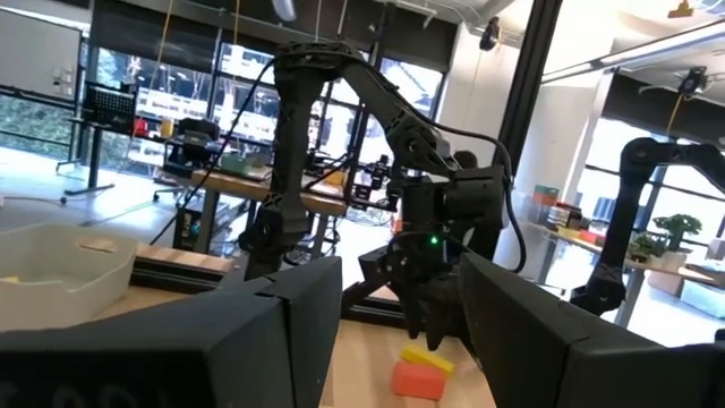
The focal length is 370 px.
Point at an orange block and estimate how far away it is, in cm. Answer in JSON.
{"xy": [419, 380], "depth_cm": 46.4}
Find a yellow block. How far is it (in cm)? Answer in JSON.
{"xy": [414, 355], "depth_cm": 53.2}
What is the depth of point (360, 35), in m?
3.90
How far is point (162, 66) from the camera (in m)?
3.79
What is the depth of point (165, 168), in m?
3.46
